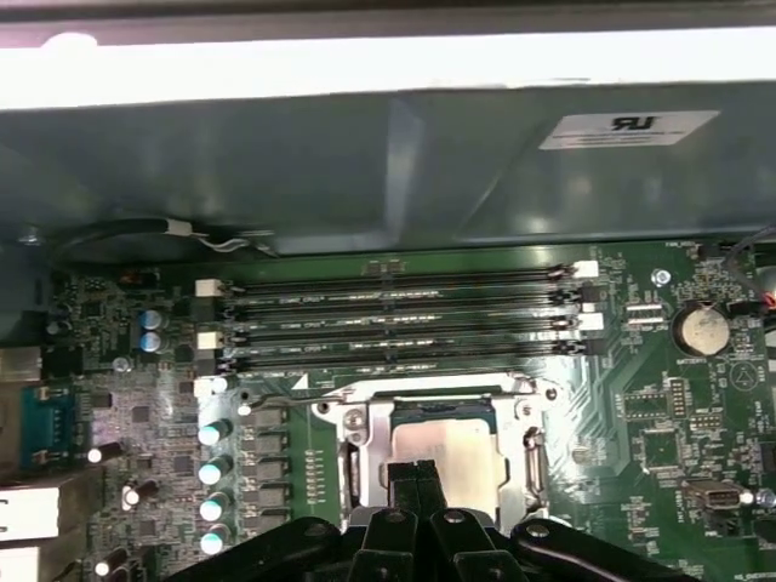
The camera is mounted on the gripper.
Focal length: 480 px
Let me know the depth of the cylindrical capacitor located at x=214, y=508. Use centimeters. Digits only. 18.4
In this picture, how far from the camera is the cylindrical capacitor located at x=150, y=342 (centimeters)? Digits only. 19.0
